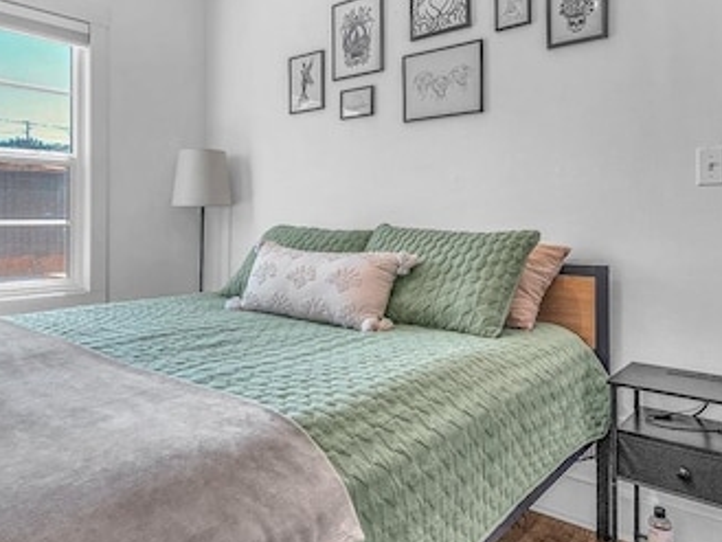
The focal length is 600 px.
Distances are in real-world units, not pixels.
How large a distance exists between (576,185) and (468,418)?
1187 millimetres

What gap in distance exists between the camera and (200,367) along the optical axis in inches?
57.2

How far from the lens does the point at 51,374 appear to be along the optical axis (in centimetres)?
133

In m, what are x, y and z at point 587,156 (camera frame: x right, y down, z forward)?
(0.79, -0.42, 2.20)

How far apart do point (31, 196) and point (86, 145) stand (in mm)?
365

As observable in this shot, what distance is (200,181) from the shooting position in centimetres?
315

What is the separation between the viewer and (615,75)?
2.11 m

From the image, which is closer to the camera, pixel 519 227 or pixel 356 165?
pixel 519 227

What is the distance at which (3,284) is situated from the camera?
8.92ft

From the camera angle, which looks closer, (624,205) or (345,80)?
(624,205)

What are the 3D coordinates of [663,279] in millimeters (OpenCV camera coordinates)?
(981, 16, 2086)

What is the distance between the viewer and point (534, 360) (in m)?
1.77

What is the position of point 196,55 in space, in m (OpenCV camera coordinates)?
(-0.98, -1.28, 3.40)

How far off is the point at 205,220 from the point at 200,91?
776 mm

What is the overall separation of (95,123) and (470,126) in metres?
1.85

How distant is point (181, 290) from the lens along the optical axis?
3.46 meters

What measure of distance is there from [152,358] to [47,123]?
1.90 m

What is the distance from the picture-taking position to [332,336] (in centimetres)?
187

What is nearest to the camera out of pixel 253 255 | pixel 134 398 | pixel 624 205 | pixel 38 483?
pixel 38 483

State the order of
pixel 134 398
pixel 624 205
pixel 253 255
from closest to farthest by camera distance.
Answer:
1. pixel 134 398
2. pixel 624 205
3. pixel 253 255

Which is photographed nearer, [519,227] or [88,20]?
[519,227]

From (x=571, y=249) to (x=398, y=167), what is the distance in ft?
2.76

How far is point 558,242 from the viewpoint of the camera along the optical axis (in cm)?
228
